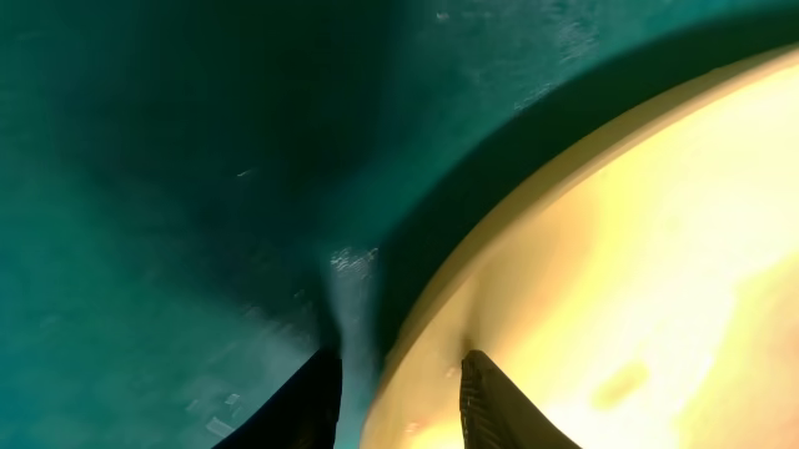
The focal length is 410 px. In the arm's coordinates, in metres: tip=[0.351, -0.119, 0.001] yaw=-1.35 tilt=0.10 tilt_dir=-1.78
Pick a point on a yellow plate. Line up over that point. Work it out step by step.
Yellow plate: pixel (649, 250)
Going straight down, the gripper lands at: (396, 350)
Error right in the image ≈ 0.064 m
Error up in the image ≈ 0.022 m
Image right, in the arm's axes = (cos(yaw), sin(yaw)) = (cos(-1.35), sin(-1.35)) = (0.219, -0.976)
Image up, in the arm's axes = (-sin(yaw), cos(yaw)) = (0.976, 0.219)
Move = error right * image right + error up * image up = 0.064 * (0.219, -0.976) + 0.022 * (0.976, 0.219) = (0.035, -0.058) m
Target = tip + move = (0.351, -0.119) + (0.035, -0.058) = (0.386, -0.177) m
Distance to move = sqrt(0.035^2 + (-0.058)^2) = 0.068 m
Lined up before moving (within 0.02 m)? 0.068 >= 0.02, so no
